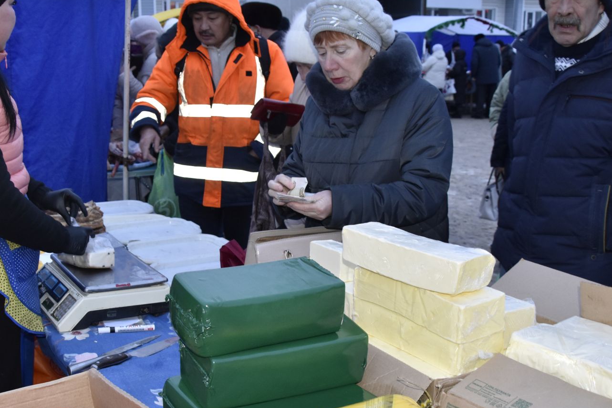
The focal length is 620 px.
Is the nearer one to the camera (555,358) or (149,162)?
(555,358)

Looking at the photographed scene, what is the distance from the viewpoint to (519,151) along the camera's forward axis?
261 cm

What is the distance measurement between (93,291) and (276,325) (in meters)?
1.16

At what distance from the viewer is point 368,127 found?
7.39 feet

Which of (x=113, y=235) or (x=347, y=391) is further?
(x=113, y=235)

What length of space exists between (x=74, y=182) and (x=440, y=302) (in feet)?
14.4

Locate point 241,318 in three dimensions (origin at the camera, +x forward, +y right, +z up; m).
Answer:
(1.22, -0.13, -0.23)

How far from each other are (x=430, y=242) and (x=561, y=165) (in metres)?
1.10

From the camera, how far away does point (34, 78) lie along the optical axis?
4848 mm

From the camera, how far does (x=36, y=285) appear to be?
2054 mm

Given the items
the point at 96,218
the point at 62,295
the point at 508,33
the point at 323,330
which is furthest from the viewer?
the point at 508,33

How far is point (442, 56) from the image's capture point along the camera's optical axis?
1602 centimetres

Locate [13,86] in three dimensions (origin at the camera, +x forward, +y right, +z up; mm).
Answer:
(4776, -2311, 933)

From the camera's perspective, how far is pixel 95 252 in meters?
2.36

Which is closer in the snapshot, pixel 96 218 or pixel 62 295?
pixel 62 295

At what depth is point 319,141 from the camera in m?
2.38

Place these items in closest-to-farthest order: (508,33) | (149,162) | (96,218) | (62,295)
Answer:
(62,295), (96,218), (149,162), (508,33)

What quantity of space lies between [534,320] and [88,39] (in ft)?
14.3

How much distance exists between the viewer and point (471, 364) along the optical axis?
57.1 inches

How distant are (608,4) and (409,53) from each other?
80 centimetres

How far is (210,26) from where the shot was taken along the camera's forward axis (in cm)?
351

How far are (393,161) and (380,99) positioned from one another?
22 centimetres

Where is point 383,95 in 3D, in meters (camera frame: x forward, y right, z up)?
(2.19, 0.26, 0.37)
